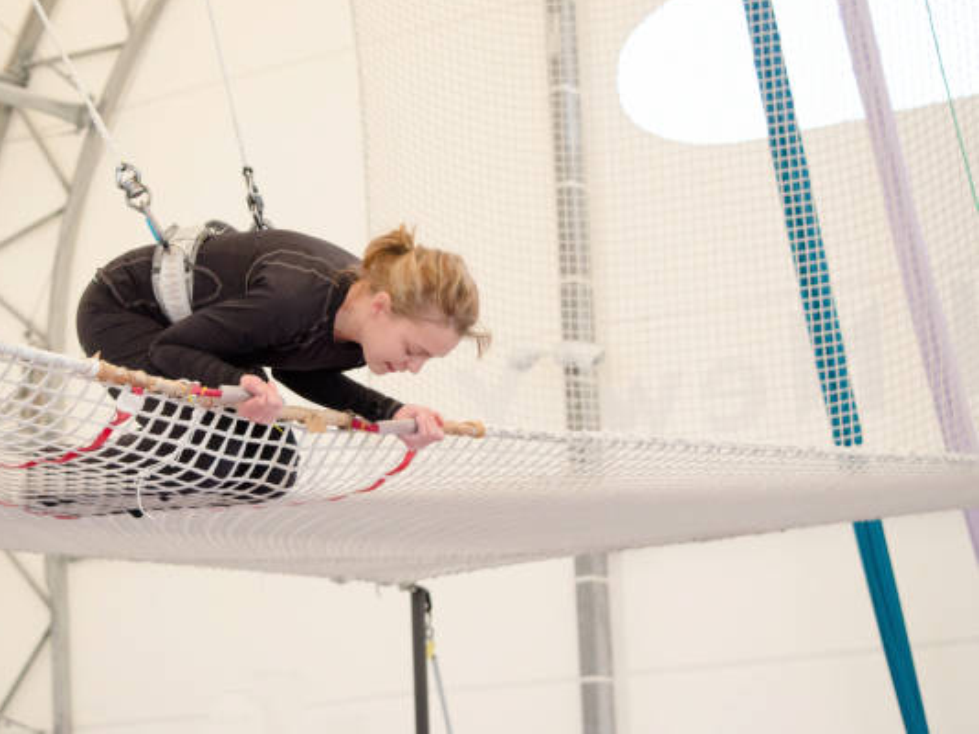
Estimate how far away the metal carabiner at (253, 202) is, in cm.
544.5
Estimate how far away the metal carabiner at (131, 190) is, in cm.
515.0
